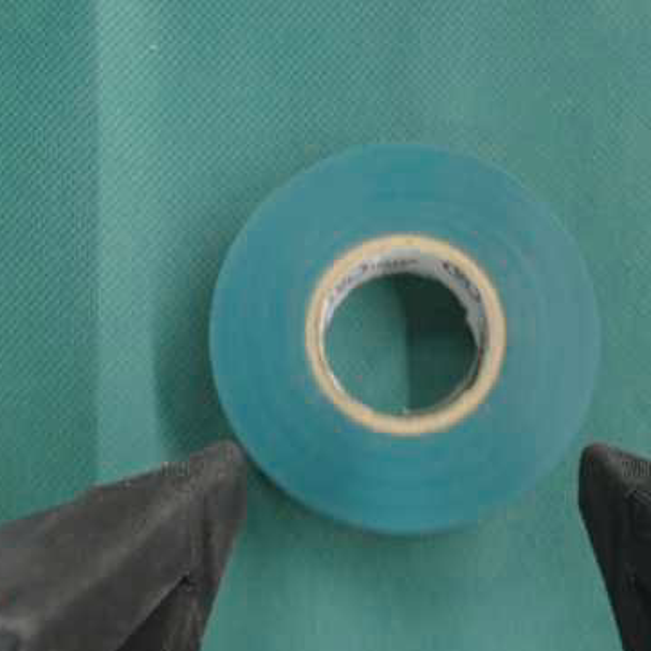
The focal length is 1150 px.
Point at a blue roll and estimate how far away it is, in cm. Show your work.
Location: (374, 211)
Endpoints: (215, 292), (593, 386)
Size in pixels = √((593 − 215)² + (386 − 292)²) = 390 px
True size ≈ 7.2 cm
Distance from the camera = focal length × true size / size in pixels = 1150 × 7.2 / 390 = 21.2 cm
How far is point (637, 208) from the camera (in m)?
0.233
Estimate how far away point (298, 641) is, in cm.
22.0
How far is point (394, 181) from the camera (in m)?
0.214
